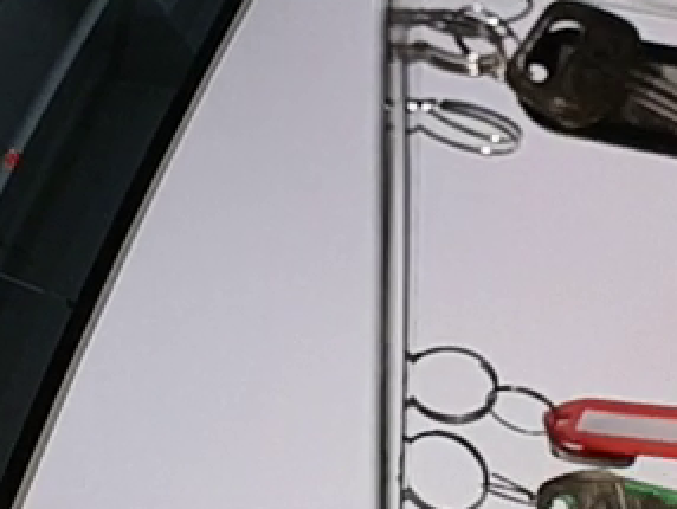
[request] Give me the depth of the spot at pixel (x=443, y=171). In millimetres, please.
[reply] The spot at pixel (x=443, y=171) sits about 875 mm away.
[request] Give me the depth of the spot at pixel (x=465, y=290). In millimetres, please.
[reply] The spot at pixel (x=465, y=290) sits about 814 mm away.
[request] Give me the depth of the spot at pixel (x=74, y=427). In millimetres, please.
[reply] The spot at pixel (x=74, y=427) sits about 872 mm away.
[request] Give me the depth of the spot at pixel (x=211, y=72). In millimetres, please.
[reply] The spot at pixel (x=211, y=72) sits about 1023 mm away.
